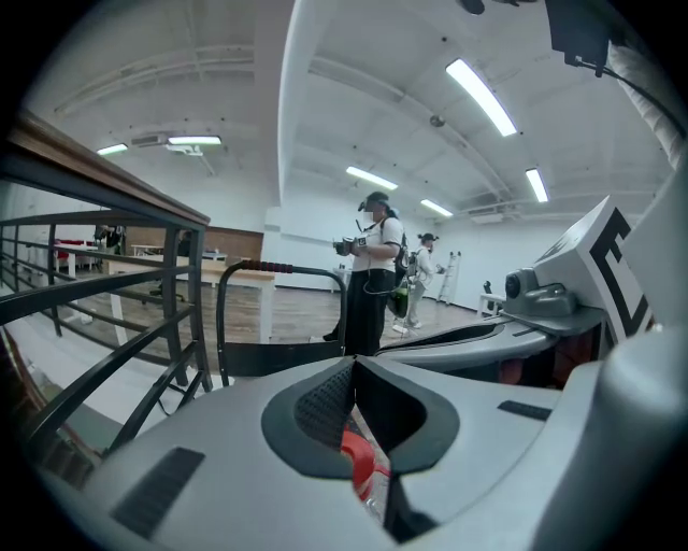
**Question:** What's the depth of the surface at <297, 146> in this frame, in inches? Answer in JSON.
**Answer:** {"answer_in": 110.5}

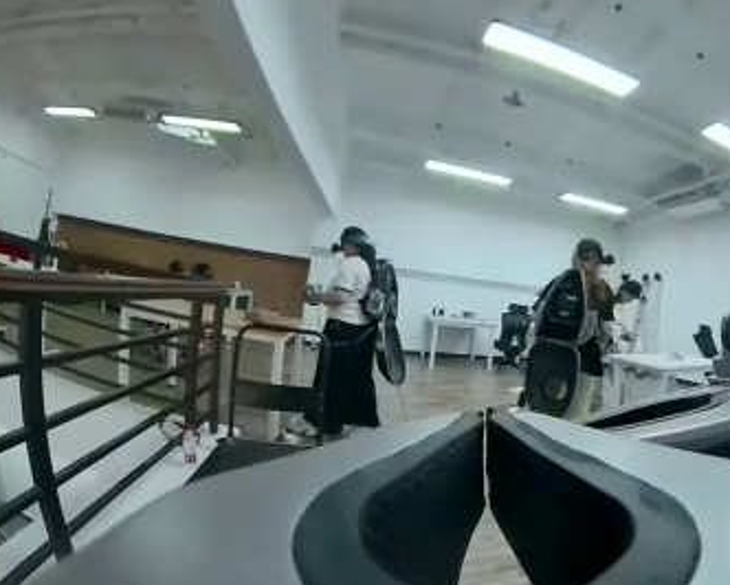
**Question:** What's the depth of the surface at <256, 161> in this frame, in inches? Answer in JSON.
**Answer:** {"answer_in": 220.9}

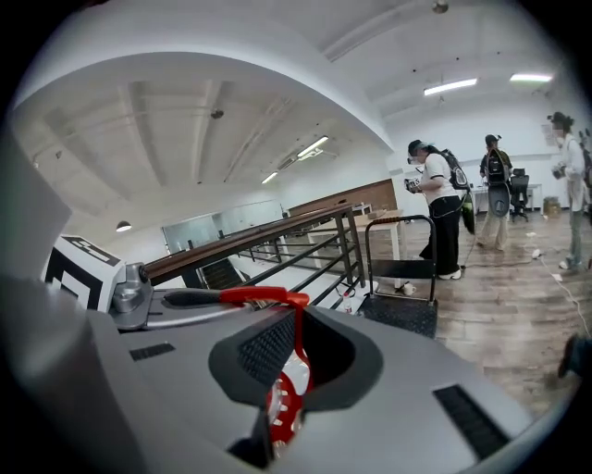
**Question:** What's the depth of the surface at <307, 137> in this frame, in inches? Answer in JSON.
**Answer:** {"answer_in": 151.3}

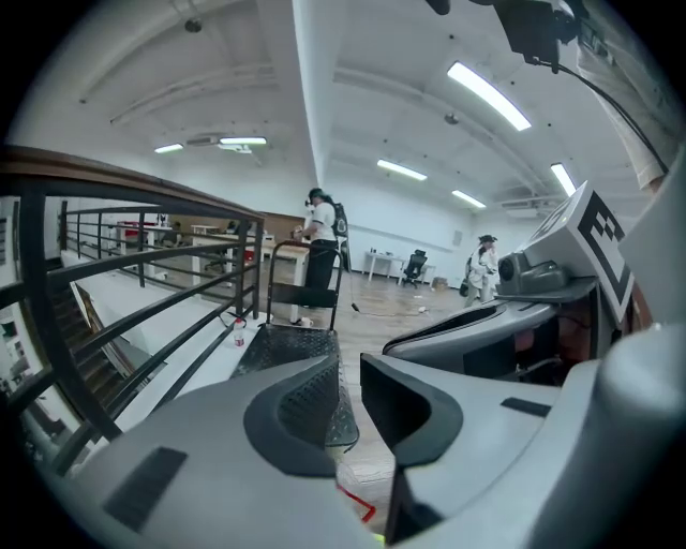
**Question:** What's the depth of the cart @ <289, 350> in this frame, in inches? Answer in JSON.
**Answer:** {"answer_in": 36.9}

